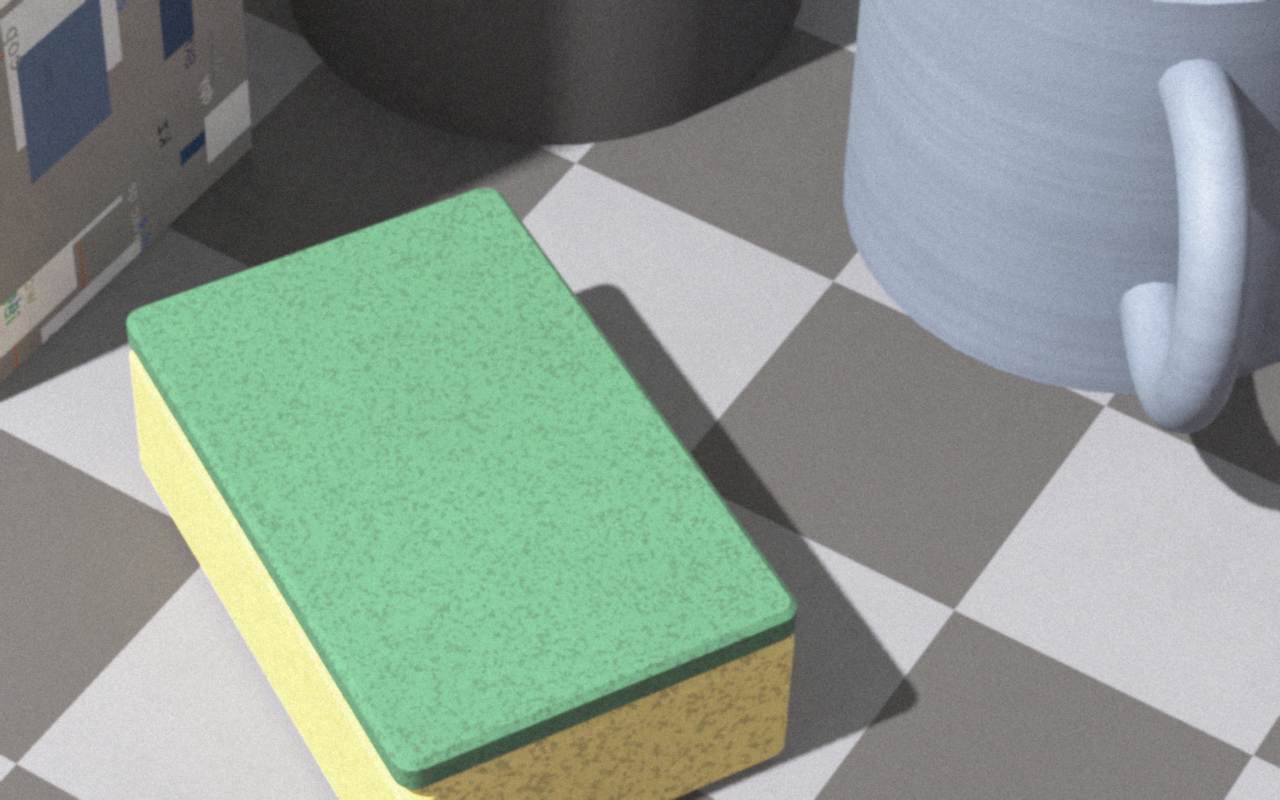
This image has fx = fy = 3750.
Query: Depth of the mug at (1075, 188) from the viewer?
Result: approx. 54.1 centimetres
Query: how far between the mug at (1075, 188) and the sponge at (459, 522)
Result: approx. 10.5 centimetres
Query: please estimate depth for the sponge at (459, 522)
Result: approx. 50.7 centimetres
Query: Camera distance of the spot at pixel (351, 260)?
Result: approx. 54.0 centimetres
